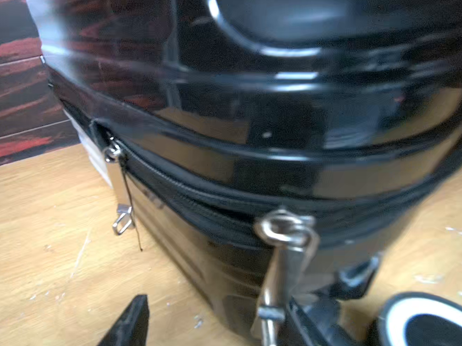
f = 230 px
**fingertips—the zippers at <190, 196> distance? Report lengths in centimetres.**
Estimated at 4.1 centimetres.

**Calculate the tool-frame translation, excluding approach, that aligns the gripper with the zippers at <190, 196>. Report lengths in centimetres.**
Shift 0.5 centimetres to the left and 3.9 centimetres up.

